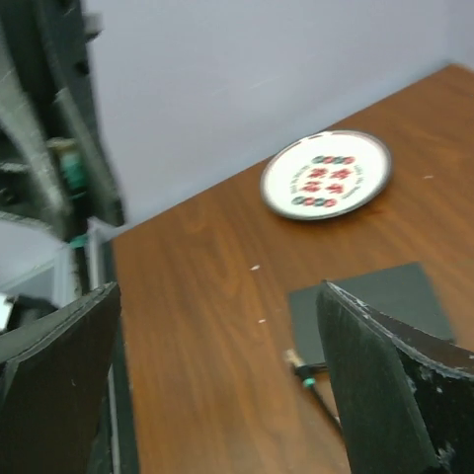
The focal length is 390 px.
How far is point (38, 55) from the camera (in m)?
0.173
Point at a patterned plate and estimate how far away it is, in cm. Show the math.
Pixel: (326, 177)
Edges: (263, 195), (389, 155)
Span in the image = √((389 - 263)² + (195 - 155)²) = 132 px
True span ≈ 19.7 cm
Distance = focal length · true span / span in the image = 390 · 19.7 / 132 = 58.2 cm
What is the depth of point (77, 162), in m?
0.150
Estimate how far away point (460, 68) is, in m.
0.669
